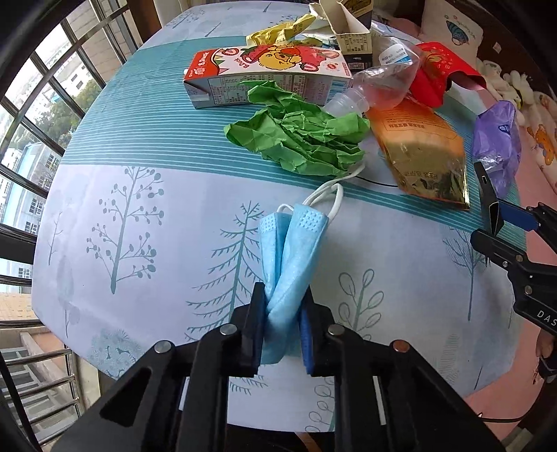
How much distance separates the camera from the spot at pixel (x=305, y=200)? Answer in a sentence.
The distance between the lens and the spot at pixel (x=305, y=200) is 14.5 centimetres.

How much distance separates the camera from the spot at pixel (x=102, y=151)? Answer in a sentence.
The distance between the lens and the spot at pixel (x=102, y=151) is 15.3 centimetres.

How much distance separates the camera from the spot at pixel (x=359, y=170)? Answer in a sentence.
The distance between the lens and the spot at pixel (x=359, y=170) is 14.0 centimetres.

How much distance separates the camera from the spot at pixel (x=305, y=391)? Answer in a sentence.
The distance between the lens and the spot at pixel (x=305, y=391) is 11.9 centimetres.

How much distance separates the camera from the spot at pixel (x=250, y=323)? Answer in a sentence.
The distance between the lens and the spot at pixel (x=250, y=323) is 8.3 centimetres.

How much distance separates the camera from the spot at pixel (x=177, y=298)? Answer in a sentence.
The distance between the lens and the spot at pixel (x=177, y=298) is 13.0 centimetres.

